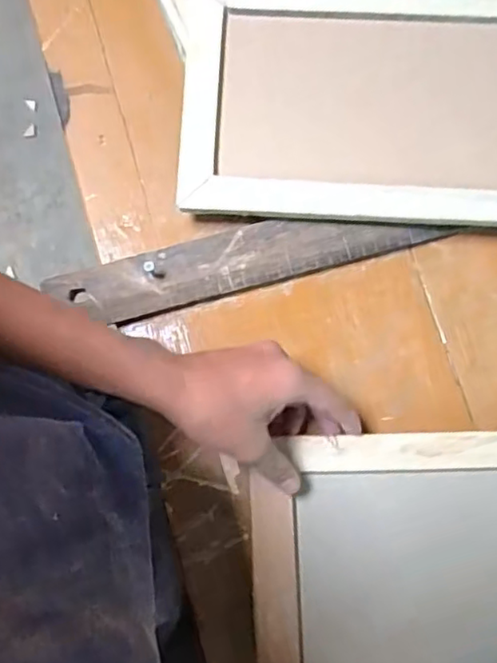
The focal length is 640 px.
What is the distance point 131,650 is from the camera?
271 mm

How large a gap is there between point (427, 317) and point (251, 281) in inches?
5.74

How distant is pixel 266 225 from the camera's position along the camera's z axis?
20.45 inches

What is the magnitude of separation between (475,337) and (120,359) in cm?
29.8

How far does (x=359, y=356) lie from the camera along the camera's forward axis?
0.51 m

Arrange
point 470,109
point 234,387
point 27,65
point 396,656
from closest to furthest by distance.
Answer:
point 234,387 < point 396,656 < point 470,109 < point 27,65

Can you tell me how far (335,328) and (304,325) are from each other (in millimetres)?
26

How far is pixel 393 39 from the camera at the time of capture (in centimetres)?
54.1

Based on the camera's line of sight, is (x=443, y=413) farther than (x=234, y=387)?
Yes

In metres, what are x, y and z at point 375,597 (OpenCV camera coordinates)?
(0.095, 0.199, 0.477)

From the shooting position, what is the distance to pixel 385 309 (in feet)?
1.71

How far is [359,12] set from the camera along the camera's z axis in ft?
1.76

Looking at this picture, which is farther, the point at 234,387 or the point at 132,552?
the point at 234,387

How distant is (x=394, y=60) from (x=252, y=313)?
9.53 inches

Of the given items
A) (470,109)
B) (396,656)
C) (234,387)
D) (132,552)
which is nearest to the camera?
(132,552)

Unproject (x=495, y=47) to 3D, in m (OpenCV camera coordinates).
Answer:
(0.203, -0.233, 0.534)

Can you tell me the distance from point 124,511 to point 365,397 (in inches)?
9.64

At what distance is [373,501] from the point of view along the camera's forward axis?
481 mm

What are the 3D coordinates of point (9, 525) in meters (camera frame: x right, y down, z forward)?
(-0.090, 0.073, 0.237)

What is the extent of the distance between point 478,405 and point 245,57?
0.34m

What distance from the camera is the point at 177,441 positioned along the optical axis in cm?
49.3

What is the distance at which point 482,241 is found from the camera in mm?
536

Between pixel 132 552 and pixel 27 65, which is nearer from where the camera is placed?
pixel 132 552
